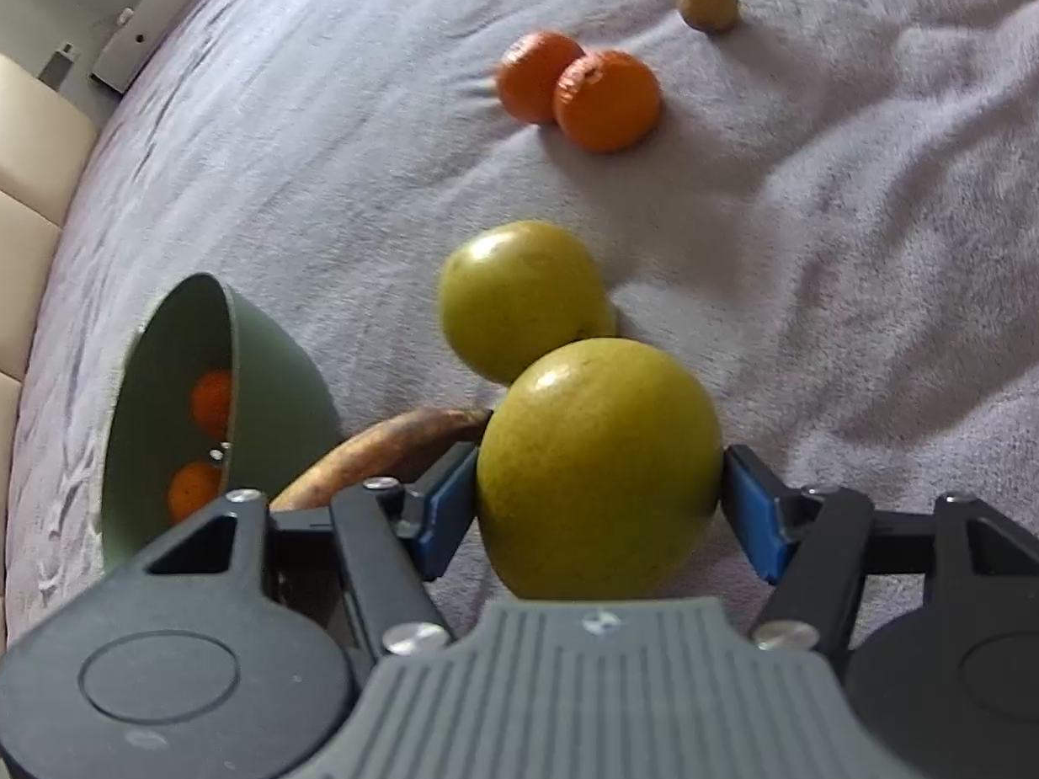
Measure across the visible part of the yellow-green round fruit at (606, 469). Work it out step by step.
Actual size ≈ 4.8 cm
Edge pixels: (477, 469), (721, 469)
Apparent size = 721 − 477 = 244 px
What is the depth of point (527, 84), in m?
0.280
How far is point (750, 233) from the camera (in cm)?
22.5
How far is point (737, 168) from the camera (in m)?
0.237
